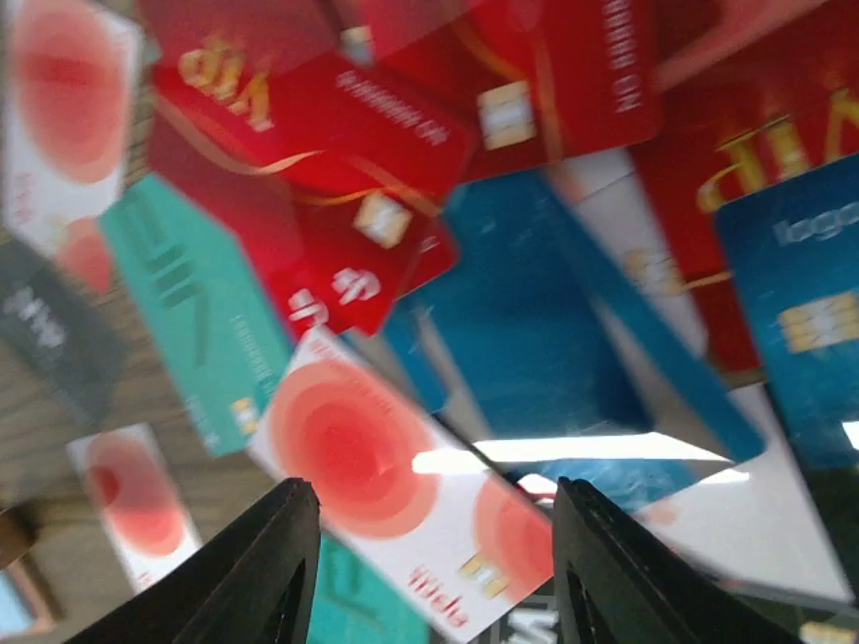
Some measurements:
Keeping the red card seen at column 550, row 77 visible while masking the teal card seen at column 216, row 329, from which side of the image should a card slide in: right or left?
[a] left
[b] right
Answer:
a
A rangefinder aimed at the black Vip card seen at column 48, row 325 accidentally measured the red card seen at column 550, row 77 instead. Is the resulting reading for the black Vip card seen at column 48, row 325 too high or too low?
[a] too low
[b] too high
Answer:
a
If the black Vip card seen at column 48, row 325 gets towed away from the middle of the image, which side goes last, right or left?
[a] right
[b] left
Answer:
a
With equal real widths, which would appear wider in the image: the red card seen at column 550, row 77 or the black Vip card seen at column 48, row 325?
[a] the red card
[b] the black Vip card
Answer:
a
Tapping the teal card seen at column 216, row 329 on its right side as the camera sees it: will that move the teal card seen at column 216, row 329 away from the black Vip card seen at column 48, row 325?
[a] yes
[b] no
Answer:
b
